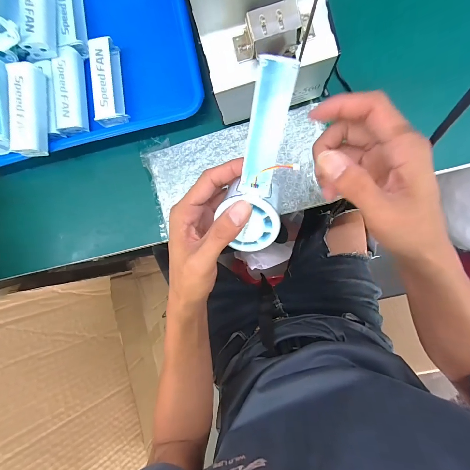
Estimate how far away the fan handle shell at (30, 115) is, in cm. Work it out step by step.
Edge pixels: (24, 61), (30, 157)
Actual span ≈ 11.7 cm
Span in pixels = √((30 − 24)² + (157 − 61)²) = 96 px
Focal length ≈ 250 px
Distance from the camera = focal length × actual span ÷ span in pixels = 250 × 11.7 ÷ 96 = 30.5 cm
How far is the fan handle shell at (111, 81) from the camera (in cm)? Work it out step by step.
Edge pixels: (99, 37), (112, 126)
Actual span ≈ 11.4 cm
Span in pixels = √((112 − 99)² + (126 − 37)²) = 90 px
Distance from the camera = focal length × actual span ÷ span in pixels = 250 × 11.4 ÷ 90 = 31.7 cm
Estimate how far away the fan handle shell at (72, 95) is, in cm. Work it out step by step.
Edge pixels: (66, 46), (73, 133)
Actual span ≈ 11.3 cm
Span in pixels = √((73 − 66)² + (133 − 46)²) = 87 px
Distance from the camera = focal length × actual span ÷ span in pixels = 250 × 11.3 ÷ 87 = 32.5 cm
